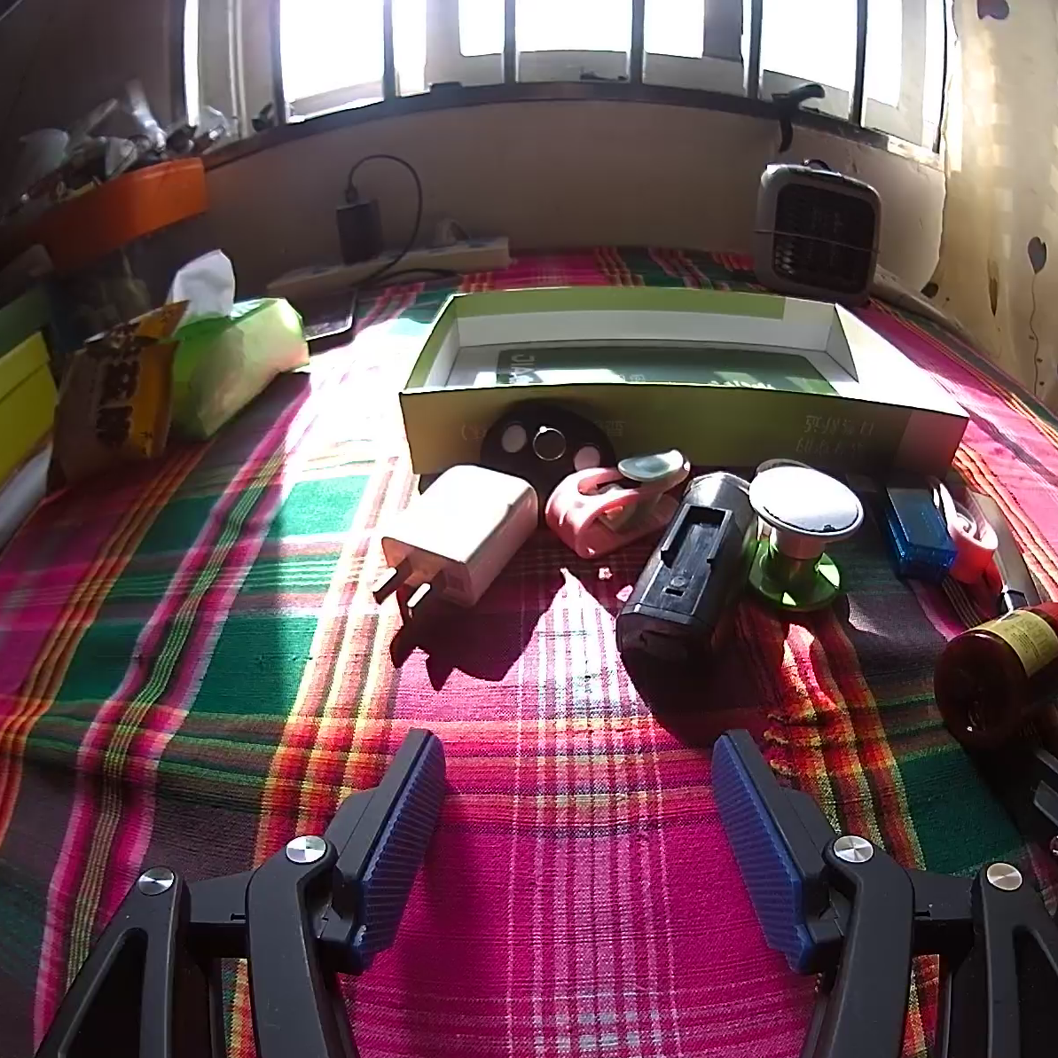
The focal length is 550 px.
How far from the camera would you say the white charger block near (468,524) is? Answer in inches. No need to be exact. The depth is 6 in.
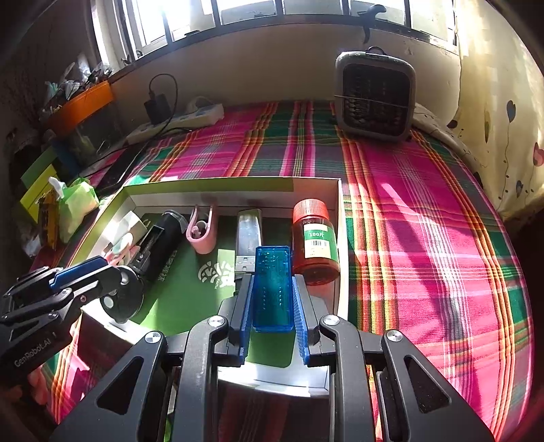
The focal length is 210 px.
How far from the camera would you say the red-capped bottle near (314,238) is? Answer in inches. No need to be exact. The depth is 5 in.
